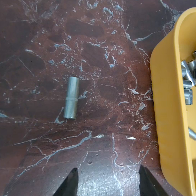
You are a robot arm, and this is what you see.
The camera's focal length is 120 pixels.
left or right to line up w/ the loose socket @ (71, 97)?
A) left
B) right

A) left

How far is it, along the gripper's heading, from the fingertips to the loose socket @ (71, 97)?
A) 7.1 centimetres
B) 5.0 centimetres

A) 7.1 centimetres

